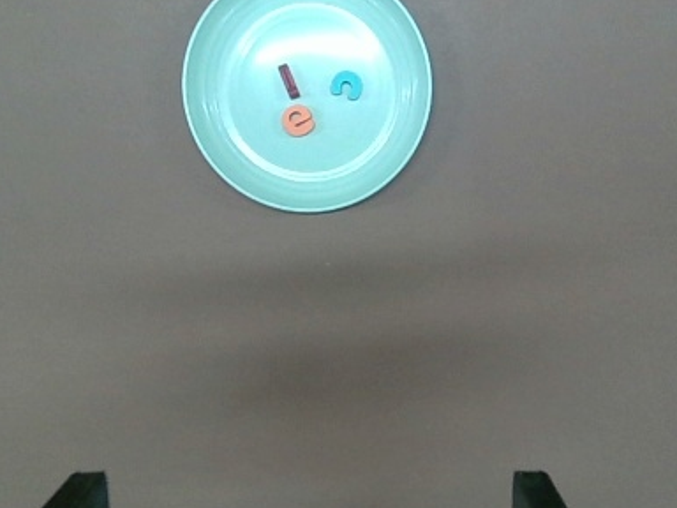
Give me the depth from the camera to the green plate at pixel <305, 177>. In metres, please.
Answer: Depth: 0.567 m.
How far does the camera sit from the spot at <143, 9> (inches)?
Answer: Somewhere near 21.7 in.
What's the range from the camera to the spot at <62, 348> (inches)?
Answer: About 24.0 in.
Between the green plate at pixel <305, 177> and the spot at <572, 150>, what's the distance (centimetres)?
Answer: Looks like 22.5 cm.
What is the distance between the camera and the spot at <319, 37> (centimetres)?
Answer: 54.9 cm from the camera.
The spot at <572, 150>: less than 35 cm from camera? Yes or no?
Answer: no
